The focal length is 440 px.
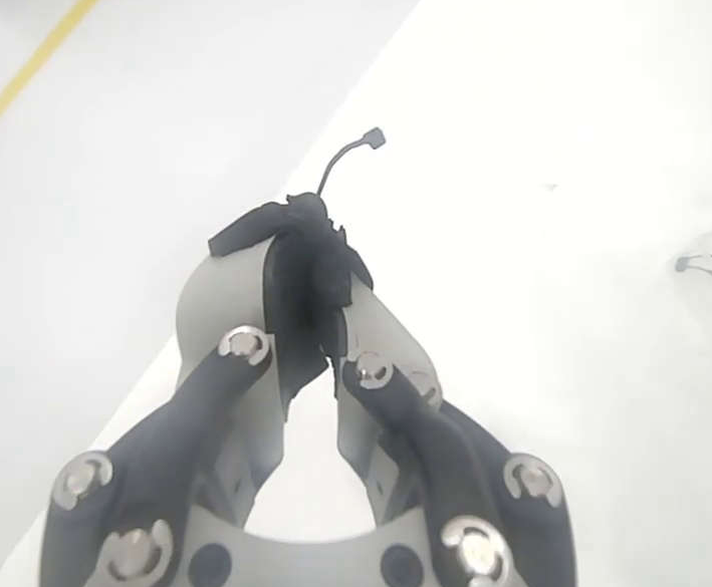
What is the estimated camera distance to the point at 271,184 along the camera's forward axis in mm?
1197

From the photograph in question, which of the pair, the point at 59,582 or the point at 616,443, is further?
the point at 616,443

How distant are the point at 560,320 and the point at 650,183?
0.368 feet

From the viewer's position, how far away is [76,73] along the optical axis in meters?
1.485

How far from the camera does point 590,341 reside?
30.4cm

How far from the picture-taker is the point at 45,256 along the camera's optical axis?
52.43 inches

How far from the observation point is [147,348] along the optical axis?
1.178 metres

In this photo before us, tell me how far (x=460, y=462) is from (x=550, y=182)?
301 millimetres

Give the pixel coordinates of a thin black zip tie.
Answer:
[376, 139]

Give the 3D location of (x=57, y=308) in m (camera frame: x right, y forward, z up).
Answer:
(-0.909, 1.276, -0.038)

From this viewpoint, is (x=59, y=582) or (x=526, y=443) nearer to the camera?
(x=59, y=582)

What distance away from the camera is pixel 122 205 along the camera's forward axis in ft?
4.279

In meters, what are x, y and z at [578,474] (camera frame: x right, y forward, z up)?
(0.127, 0.289, -0.102)

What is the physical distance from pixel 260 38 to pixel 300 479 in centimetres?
139.0

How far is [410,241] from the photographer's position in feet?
1.143

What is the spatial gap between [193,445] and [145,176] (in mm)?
1443

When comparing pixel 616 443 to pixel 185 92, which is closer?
pixel 616 443

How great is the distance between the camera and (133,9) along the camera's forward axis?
1.484 metres
